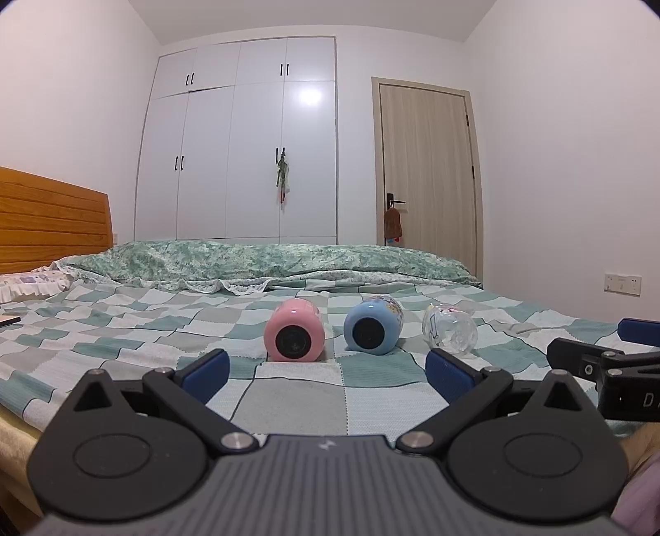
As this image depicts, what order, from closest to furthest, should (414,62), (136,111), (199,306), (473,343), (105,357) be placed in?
(105,357), (473,343), (199,306), (136,111), (414,62)

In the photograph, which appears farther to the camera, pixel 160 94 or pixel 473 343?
pixel 160 94

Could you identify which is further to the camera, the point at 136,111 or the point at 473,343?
the point at 136,111

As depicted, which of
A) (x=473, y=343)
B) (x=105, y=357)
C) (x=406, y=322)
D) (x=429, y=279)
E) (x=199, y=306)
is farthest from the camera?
(x=429, y=279)

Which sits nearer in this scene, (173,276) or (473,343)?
(473,343)

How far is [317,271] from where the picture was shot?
3.578 feet

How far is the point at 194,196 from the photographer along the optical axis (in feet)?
7.312

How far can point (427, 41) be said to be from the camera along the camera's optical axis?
85.83 inches

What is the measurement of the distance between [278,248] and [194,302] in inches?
18.79

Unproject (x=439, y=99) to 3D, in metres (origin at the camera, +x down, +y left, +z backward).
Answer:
(-1.512, -0.955, -2.232)

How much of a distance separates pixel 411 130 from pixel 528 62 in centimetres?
114.5

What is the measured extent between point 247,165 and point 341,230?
89.1cm

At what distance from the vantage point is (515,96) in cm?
165.6

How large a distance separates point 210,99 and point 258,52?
1.976 ft

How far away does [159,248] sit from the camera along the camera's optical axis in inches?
48.67

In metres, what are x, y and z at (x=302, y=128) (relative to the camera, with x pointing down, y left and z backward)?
(-1.151, 0.206, -2.219)

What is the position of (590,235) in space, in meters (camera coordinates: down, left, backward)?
(-0.213, -1.395, -1.193)

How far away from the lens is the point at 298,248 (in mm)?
1209

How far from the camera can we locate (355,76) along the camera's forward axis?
7.204 feet

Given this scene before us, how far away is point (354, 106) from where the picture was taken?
221.8 centimetres

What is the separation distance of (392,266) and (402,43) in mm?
2381

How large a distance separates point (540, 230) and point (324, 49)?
88.31 inches

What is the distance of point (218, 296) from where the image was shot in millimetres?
923
